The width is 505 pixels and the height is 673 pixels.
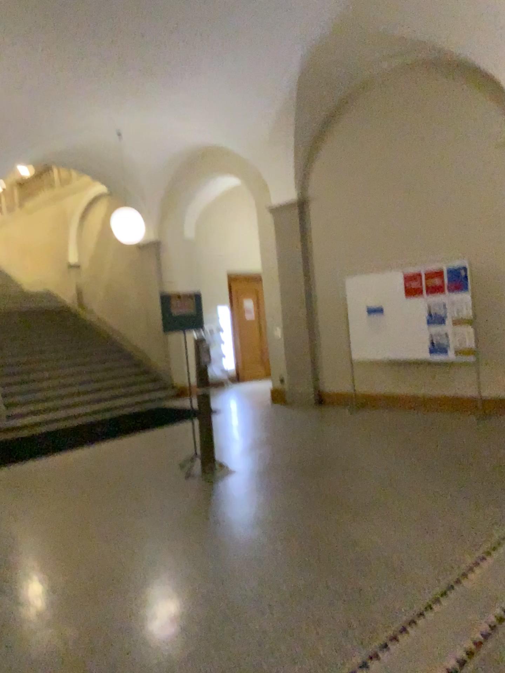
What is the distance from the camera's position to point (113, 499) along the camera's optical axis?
4.72 metres

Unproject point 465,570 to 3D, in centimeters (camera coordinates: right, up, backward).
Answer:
(116, -131, -304)

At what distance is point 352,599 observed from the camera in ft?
9.25

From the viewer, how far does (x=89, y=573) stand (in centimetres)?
335

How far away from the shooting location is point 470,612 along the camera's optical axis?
104 inches

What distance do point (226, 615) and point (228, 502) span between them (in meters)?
1.67

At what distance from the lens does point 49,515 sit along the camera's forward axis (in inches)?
174

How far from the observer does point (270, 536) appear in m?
3.69

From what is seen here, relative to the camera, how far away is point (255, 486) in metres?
4.77

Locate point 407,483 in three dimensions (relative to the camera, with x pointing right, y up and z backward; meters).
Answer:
(1.25, -1.23, -4.48)

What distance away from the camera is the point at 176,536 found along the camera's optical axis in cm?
382

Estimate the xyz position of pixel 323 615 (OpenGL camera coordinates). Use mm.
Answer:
(346, -1373, -2695)

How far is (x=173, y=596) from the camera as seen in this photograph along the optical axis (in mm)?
2986

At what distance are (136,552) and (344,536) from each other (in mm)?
1337
